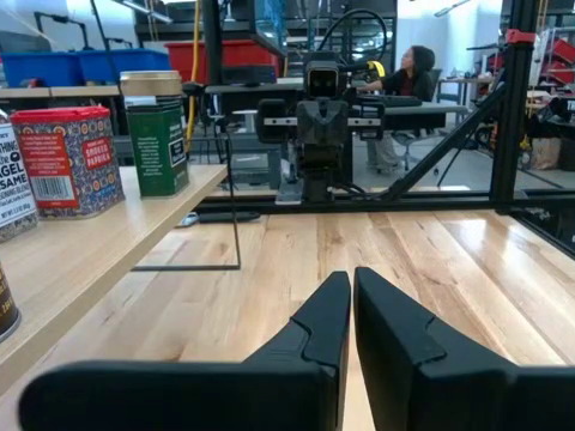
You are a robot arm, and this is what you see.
The side of the gripper that the lid @ [56, 114] is on is the left.
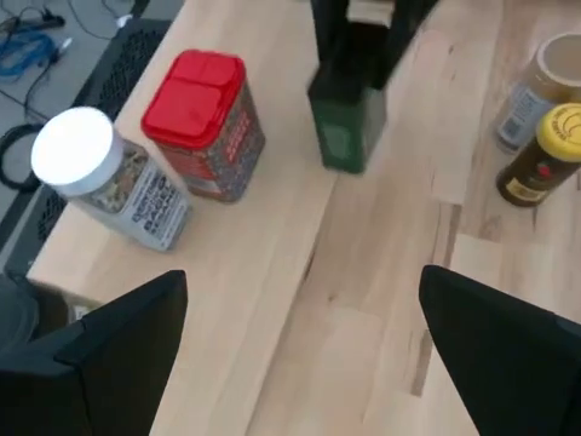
The side of the gripper that the yellow-topped jar @ [574, 133] is on is the right.
